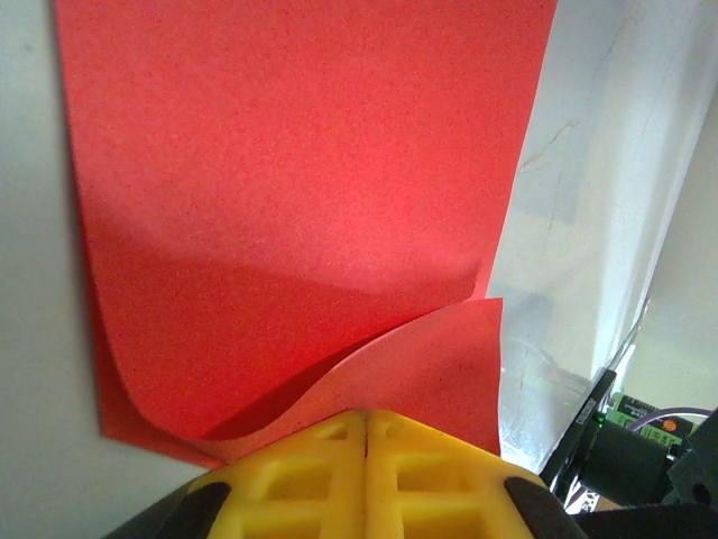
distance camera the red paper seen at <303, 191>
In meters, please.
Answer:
0.065
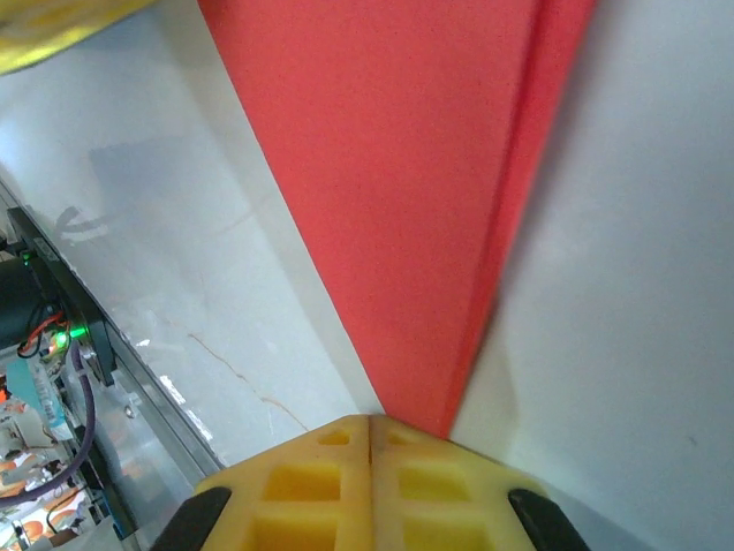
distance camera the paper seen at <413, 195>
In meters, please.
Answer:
0.066
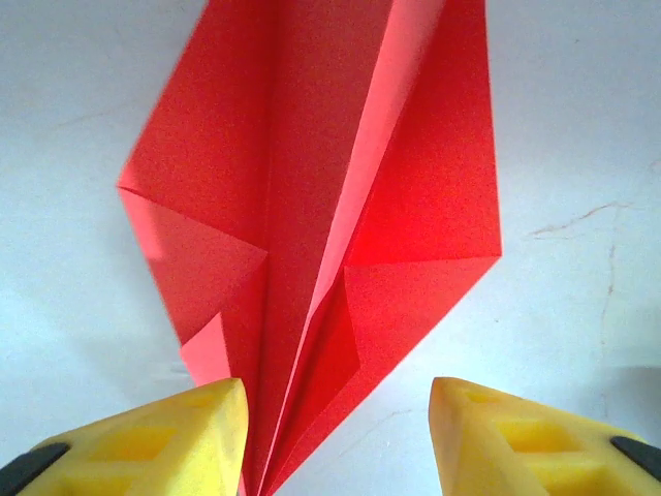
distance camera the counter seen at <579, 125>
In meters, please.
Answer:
0.151
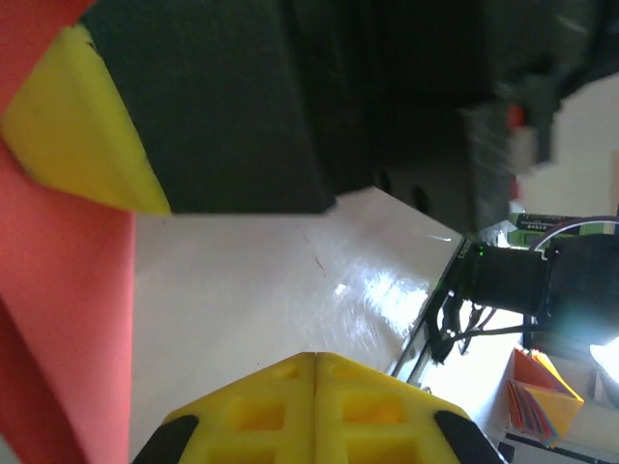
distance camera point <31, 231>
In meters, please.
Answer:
0.093
